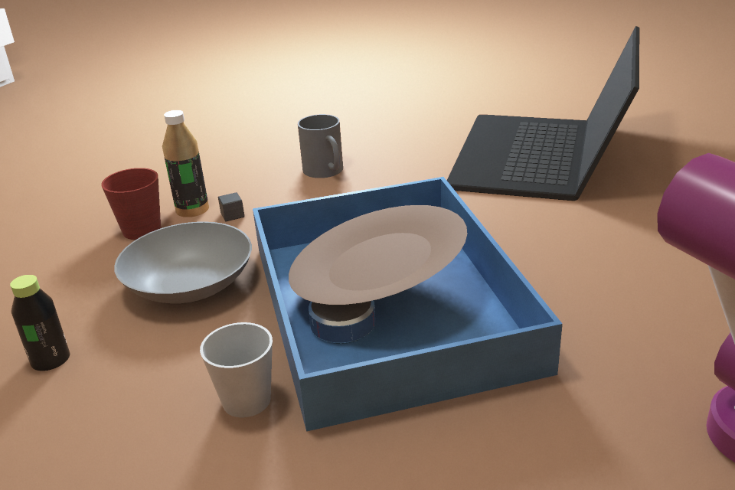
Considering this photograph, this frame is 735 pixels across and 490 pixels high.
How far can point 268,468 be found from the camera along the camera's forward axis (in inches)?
31.20

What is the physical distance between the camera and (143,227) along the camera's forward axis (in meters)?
1.210

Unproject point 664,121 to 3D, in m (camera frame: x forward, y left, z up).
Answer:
(1.512, -0.592, 0.246)

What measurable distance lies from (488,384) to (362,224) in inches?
13.44

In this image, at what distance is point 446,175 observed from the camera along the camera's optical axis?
135.8cm

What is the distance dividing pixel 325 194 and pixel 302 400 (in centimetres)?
57.1

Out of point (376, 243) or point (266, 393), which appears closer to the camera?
point (266, 393)

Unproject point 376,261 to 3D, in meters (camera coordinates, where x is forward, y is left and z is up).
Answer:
(1.025, -0.012, -0.022)

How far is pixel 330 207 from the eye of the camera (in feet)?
3.789

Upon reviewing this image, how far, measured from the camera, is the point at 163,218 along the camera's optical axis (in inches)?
50.34

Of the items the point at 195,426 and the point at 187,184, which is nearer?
the point at 195,426

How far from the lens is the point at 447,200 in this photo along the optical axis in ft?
3.824

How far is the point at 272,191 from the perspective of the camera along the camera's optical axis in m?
1.342

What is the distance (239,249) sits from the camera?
3.684 ft

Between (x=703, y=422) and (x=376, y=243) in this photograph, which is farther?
(x=376, y=243)

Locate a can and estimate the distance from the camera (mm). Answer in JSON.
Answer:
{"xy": [341, 321], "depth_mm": 941}

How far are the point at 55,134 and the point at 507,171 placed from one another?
3.192ft

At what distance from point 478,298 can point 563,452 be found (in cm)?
28.2
